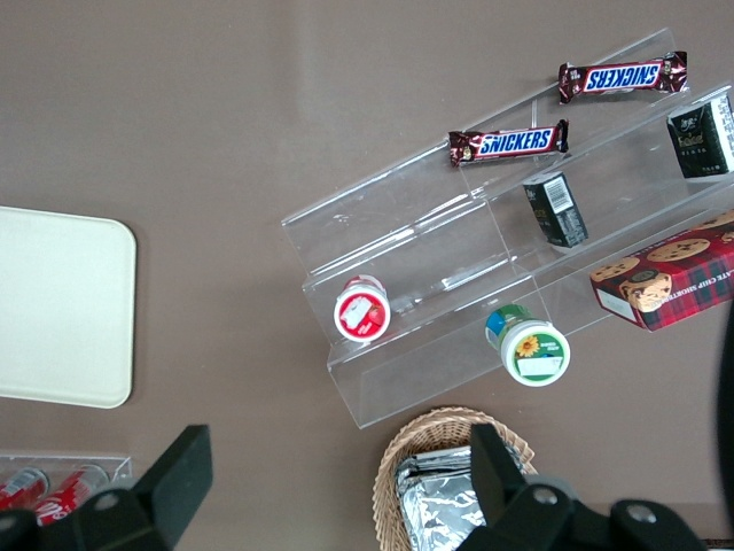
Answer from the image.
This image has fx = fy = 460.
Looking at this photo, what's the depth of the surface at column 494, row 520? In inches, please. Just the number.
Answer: 4.2
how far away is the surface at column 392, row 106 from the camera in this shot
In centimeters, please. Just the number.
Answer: 55.2
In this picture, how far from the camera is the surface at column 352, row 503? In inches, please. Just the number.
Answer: 25.2
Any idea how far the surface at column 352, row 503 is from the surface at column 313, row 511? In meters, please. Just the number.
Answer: 0.056
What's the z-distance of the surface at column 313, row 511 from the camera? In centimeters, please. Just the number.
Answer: 64.2
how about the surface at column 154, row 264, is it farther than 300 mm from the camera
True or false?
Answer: True.
